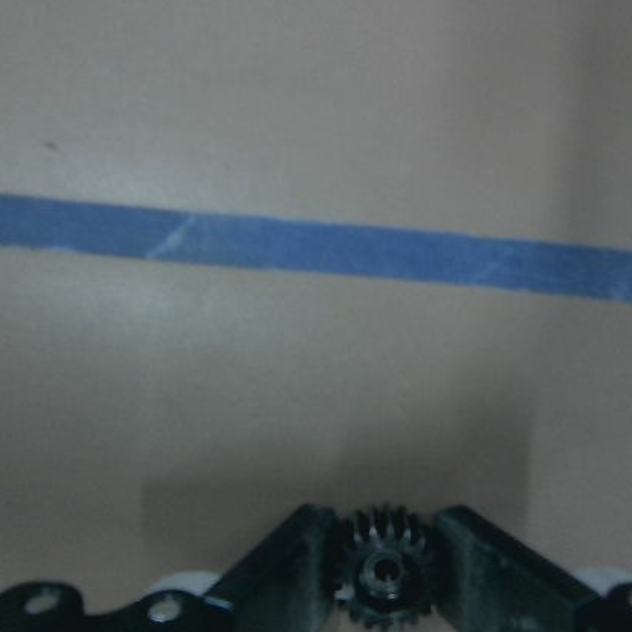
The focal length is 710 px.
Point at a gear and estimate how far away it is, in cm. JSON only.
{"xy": [386, 570], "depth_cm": 13.8}
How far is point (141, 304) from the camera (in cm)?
14.1
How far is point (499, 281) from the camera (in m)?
0.139
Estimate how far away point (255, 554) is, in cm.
11.6
